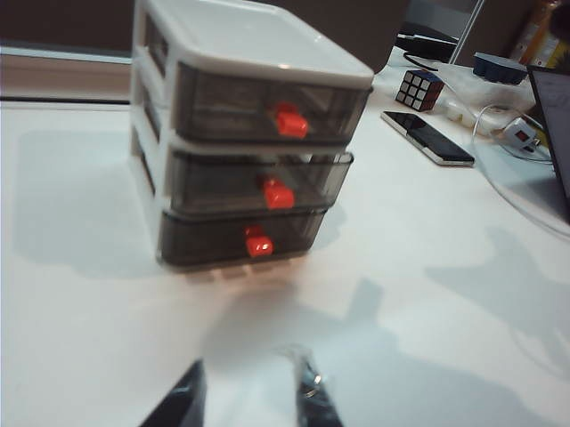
1. With 12 o'clock as straight ahead, which is closer to the direction of the phone for a viewer at the camera looking where it looks: 3 o'clock or 9 o'clock?
3 o'clock
2. Would the left arm have the shorter reach to the phone, if arms stood at the photo's left and right edges?
no
